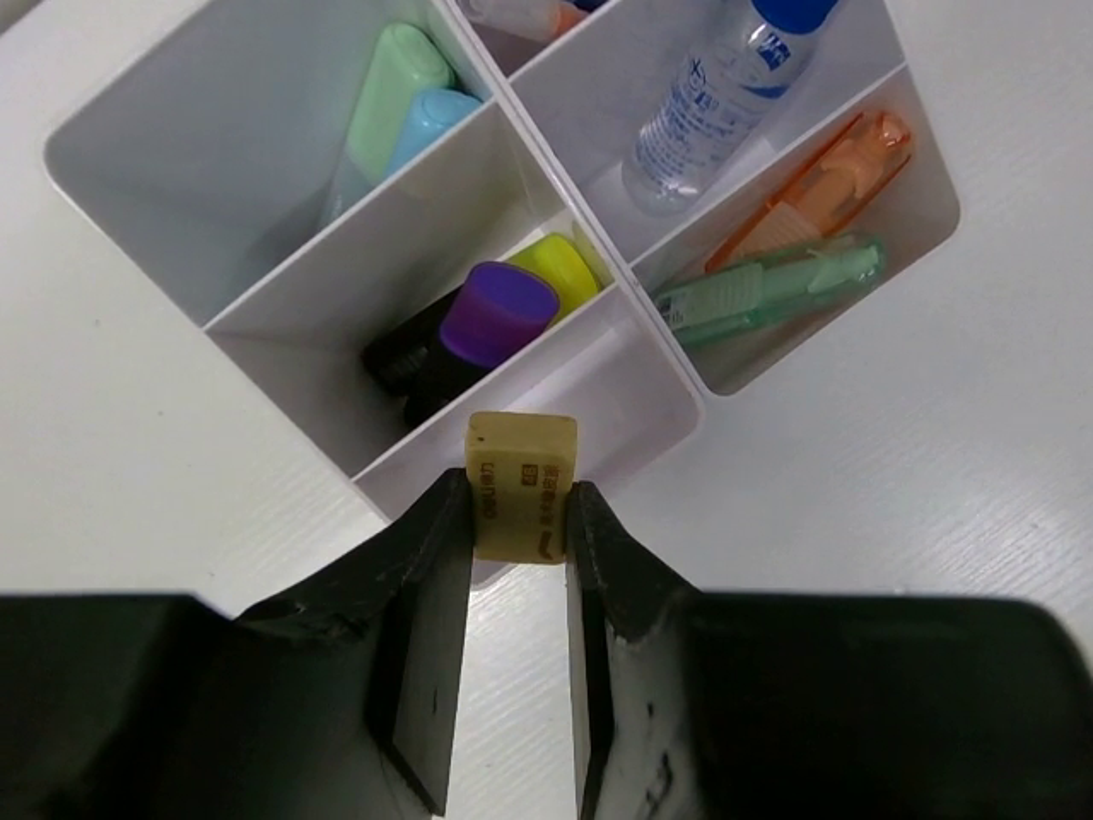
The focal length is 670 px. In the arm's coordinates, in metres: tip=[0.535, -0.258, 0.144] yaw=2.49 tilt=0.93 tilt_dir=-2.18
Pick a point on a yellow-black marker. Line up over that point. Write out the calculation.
Yellow-black marker: pixel (555, 263)
Spot straight below the gripper: (519, 491)
Offset right in the picture ~ 0.005 m
Offset up in the picture ~ 0.062 m
Picture right, in the arm's axes = (cos(yaw), sin(yaw)) = (cos(2.49), sin(2.49)) = (-0.795, 0.606)
Picture up, in the arm's axes = (-sin(yaw), cos(yaw)) = (-0.606, -0.795)
Move = offset right * picture right + offset up * picture up = 0.005 * (-0.795, 0.606) + 0.062 * (-0.606, -0.795) = (-0.042, -0.046) m
New position = tip + move = (0.535, -0.258) + (-0.042, -0.046) = (0.493, -0.304) m
Distance to move = sqrt((-0.042)**2 + (-0.046)**2) = 0.062 m
Lined up before moving (within 0.02 m)? 0.062 >= 0.02, so no
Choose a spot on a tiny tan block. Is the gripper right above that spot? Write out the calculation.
Tiny tan block: pixel (521, 470)
Spot straight below the gripper: (519, 491)
Offset right in the picture ~ 0.001 m
Offset up in the picture ~ 0.005 m
Picture right, in the arm's axes = (cos(yaw), sin(yaw)) = (cos(2.49), sin(2.49)) = (-0.795, 0.606)
Picture up, in the arm's axes = (-sin(yaw), cos(yaw)) = (-0.606, -0.795)
Move = offset right * picture right + offset up * picture up = 0.001 * (-0.795, 0.606) + 0.005 * (-0.606, -0.795) = (-0.004, -0.003) m
New position = tip + move = (0.535, -0.258) + (-0.004, -0.003) = (0.531, -0.261) m
Distance to move = sqrt((-0.004)**2 + (-0.003)**2) = 0.005 m
Lined up (within 0.02 m)? 0.005 < 0.02, so yes
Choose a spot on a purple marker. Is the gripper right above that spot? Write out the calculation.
Purple marker: pixel (499, 313)
Spot straight below the gripper: (519, 491)
Offset right in the picture ~ -0.009 m
Offset up in the picture ~ 0.045 m
Picture right, in the arm's axes = (cos(yaw), sin(yaw)) = (cos(2.49), sin(2.49)) = (-0.795, 0.606)
Picture up, in the arm's axes = (-sin(yaw), cos(yaw)) = (-0.606, -0.795)
Move = offset right * picture right + offset up * picture up = -0.009 * (-0.795, 0.606) + 0.045 * (-0.606, -0.795) = (-0.020, -0.041) m
New position = tip + move = (0.535, -0.258) + (-0.020, -0.041) = (0.515, -0.299) m
Distance to move = sqrt((-0.020)**2 + (-0.041)**2) = 0.046 m
Lined up (within 0.02 m)? 0.046 >= 0.02, so no
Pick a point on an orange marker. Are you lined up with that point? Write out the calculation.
Orange marker: pixel (820, 180)
Spot straight below the gripper: (519, 491)
Offset right in the picture ~ 0.086 m
Offset up in the picture ~ 0.093 m
Picture right, in the arm's axes = (cos(yaw), sin(yaw)) = (cos(2.49), sin(2.49)) = (-0.795, 0.606)
Picture up, in the arm's axes = (-sin(yaw), cos(yaw)) = (-0.606, -0.795)
Move = offset right * picture right + offset up * picture up = 0.086 * (-0.795, 0.606) + 0.093 * (-0.606, -0.795) = (-0.125, -0.022) m
New position = tip + move = (0.535, -0.258) + (-0.125, -0.022) = (0.410, -0.280) m
Distance to move = sqrt((-0.125)**2 + (-0.022)**2) = 0.127 m
Lined up (within 0.02 m)? 0.127 >= 0.02, so no
